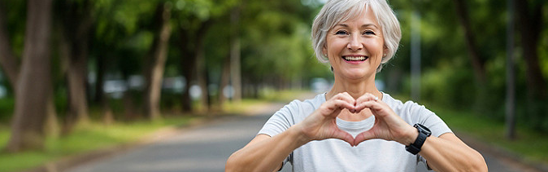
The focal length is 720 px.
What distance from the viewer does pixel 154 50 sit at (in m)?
26.2

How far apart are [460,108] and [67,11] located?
1983cm

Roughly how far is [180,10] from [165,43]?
3547mm

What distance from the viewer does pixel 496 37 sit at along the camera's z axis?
84.3 ft

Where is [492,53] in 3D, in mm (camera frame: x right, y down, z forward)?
(8025, -1195, 26277)

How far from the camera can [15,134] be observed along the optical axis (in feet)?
45.3

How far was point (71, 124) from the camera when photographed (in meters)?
20.0

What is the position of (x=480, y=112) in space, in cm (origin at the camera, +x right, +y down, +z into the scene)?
(764, 97, 2653)

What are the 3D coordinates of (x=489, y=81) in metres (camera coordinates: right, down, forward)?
(7.77, -0.18, 25.74)

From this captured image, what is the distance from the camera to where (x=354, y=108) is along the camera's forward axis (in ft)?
6.85

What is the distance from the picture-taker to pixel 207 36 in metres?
39.3

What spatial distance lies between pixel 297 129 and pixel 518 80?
2164 cm

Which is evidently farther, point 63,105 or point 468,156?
point 63,105

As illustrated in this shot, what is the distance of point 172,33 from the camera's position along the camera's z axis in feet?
109

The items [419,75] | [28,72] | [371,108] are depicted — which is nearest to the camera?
[371,108]

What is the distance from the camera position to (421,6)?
27.2 meters

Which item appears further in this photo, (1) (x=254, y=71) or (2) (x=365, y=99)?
(1) (x=254, y=71)

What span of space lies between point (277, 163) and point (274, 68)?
53944 mm

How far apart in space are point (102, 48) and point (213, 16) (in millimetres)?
5697

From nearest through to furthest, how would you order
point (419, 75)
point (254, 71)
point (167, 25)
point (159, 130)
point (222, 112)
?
point (159, 130) → point (167, 25) → point (222, 112) → point (419, 75) → point (254, 71)

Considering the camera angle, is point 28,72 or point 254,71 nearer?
point 28,72

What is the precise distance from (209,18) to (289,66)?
3610cm

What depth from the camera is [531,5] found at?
18946 millimetres
